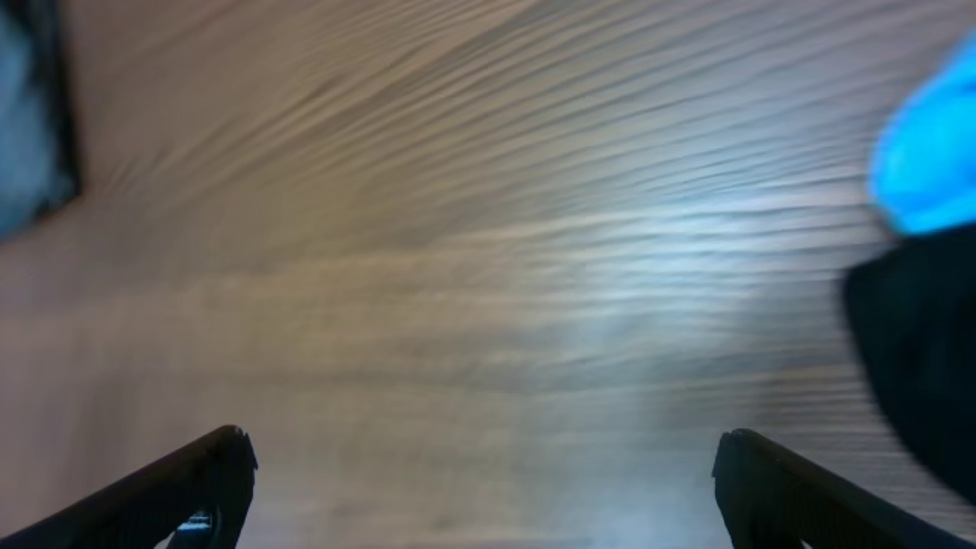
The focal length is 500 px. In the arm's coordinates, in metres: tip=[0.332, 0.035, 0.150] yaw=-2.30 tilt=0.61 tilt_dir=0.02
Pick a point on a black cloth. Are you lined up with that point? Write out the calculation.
Black cloth: at (909, 290)
Spot straight below the gripper: (628, 344)
Gap right in the picture ≈ 0.105 m
Gap up in the picture ≈ 0.028 m
Picture right, in the arm's axes = (cos(yaw), sin(yaw)) = (cos(-2.30), sin(-2.30)) = (-0.666, -0.746)
Picture up, in the arm's axes = (-sin(yaw), cos(yaw)) = (0.746, -0.666)
Move = gap right × picture right + gap up × picture up = 0.105 × (-0.666, -0.746) + 0.028 × (0.746, -0.666) = (-0.049, -0.097) m
Target = tip + move = (0.332, 0.035) + (-0.049, -0.097) = (0.283, -0.062) m
Distance to move = √((-0.049)² + (-0.097)²) = 0.109 m
Lined up (within 0.02 m)? 0.109 ≥ 0.02, so no
